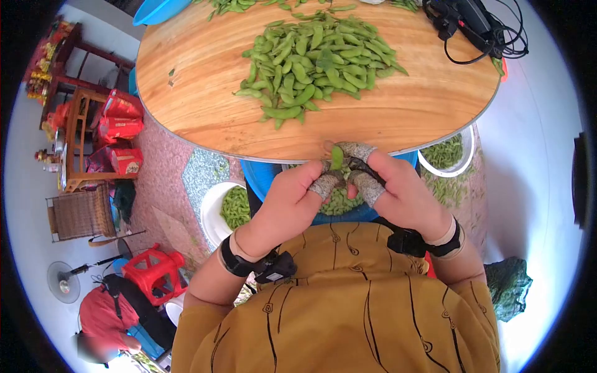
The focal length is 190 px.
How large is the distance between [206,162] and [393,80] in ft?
3.837

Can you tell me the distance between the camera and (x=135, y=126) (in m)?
1.157

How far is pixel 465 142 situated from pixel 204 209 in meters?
1.318

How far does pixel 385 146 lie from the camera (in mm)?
247

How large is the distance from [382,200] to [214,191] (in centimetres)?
73.2

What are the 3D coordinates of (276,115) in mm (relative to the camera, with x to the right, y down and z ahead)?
(-28, -93, 260)

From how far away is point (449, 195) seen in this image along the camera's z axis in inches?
35.08

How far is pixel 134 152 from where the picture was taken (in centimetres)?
120.6

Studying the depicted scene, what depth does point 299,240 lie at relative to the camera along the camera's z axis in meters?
0.366

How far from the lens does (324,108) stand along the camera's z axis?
260 mm

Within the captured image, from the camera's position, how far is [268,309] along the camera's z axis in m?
0.178

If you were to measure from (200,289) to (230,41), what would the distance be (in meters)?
0.451

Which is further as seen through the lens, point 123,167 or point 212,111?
point 123,167

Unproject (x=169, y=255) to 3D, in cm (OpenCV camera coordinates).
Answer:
(-101.7, 59.8, 120.7)

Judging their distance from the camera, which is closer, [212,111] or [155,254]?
[212,111]

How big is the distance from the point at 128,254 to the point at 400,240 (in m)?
2.503

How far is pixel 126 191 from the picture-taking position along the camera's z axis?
4.247ft

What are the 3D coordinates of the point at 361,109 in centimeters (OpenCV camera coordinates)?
(9.5, -10.3, 25.2)

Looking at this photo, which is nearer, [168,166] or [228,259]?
[228,259]

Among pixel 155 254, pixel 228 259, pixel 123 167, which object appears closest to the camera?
pixel 228 259

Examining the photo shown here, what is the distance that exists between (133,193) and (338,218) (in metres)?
1.814

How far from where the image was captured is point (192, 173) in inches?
45.81

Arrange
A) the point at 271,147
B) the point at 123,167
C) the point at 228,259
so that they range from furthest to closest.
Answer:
the point at 123,167, the point at 271,147, the point at 228,259
